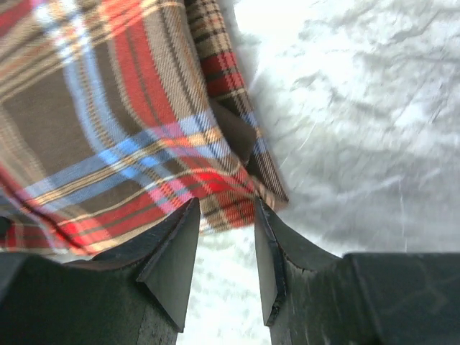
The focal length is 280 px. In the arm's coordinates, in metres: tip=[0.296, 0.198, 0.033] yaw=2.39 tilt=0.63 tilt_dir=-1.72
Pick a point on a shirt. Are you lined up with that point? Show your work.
Shirt: pixel (230, 195)
Spot straight below the gripper: (228, 203)
Gap right in the image ≈ 0.001 m
Gap up in the image ≈ 0.005 m
Image right, in the arm's axes = (cos(yaw), sin(yaw)) = (cos(2.39), sin(2.39)) = (-0.731, 0.683)
Image up, in the arm's axes = (-sin(yaw), cos(yaw)) = (-0.683, -0.731)
Move = gap right × image right + gap up × image up = 0.001 × (-0.731, 0.683) + 0.005 × (-0.683, -0.731) = (-0.004, -0.003) m
New position = tip + move = (0.296, 0.198) + (-0.004, -0.003) = (0.292, 0.195) m
Distance to move = √((-0.004)² + (-0.003)²) = 0.005 m
Lined up (within 0.02 m)? 0.005 < 0.02, so yes
